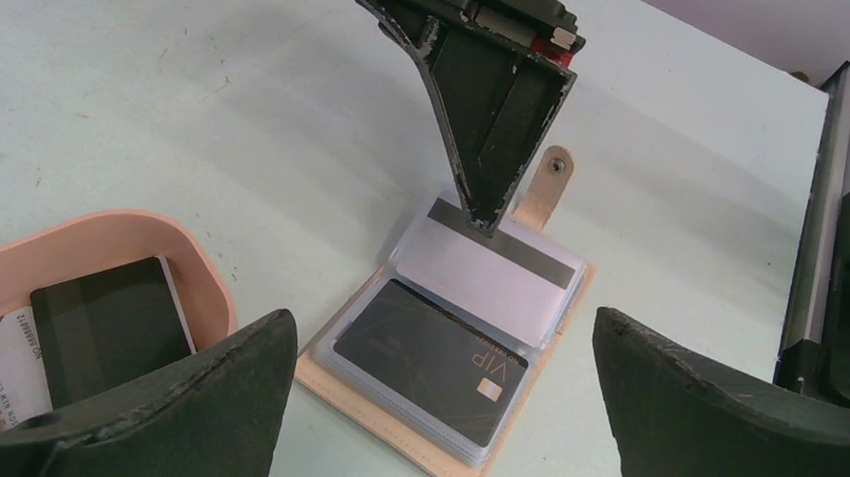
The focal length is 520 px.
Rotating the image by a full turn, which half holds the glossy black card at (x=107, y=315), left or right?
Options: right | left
left
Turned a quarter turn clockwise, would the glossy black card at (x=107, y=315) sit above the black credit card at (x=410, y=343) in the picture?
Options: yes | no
yes
